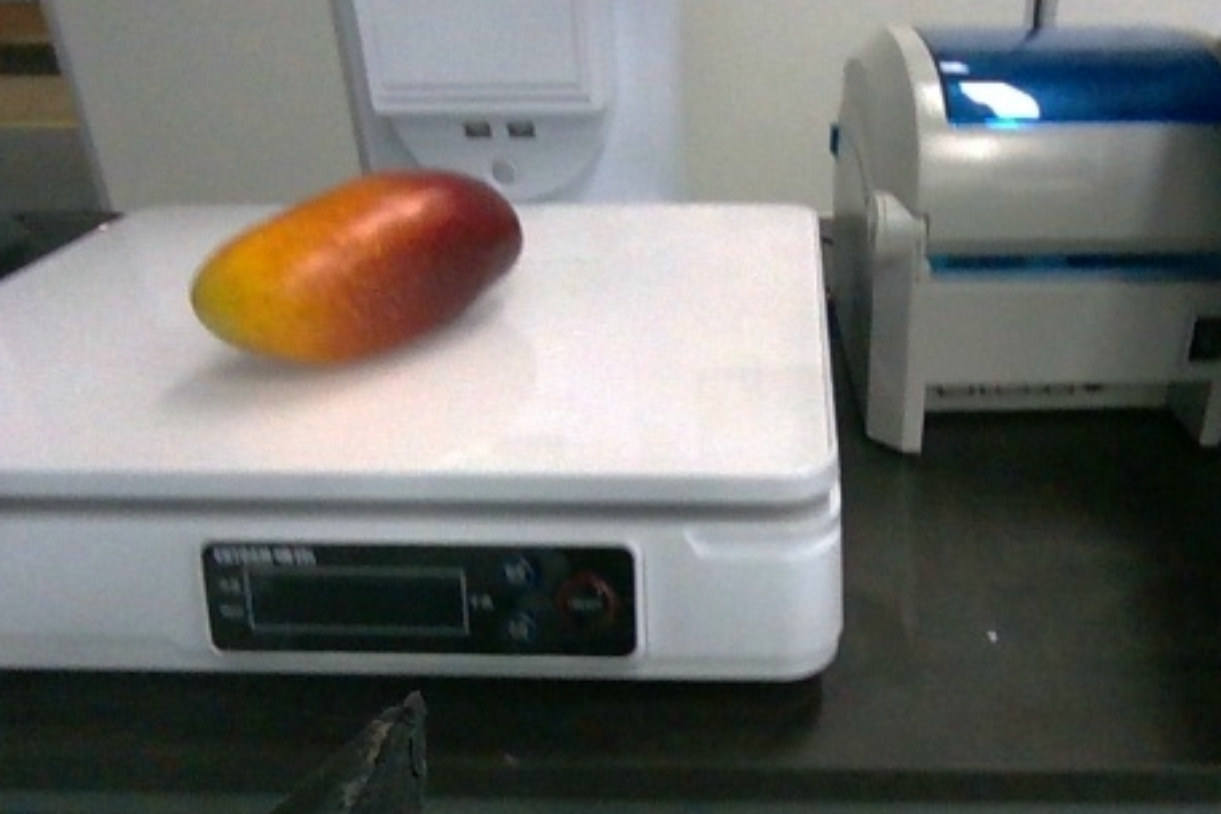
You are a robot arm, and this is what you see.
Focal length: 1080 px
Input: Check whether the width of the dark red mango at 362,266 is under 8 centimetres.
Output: Yes.
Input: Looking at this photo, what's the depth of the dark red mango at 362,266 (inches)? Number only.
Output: 14.1
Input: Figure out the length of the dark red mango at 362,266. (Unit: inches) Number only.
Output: 4.5
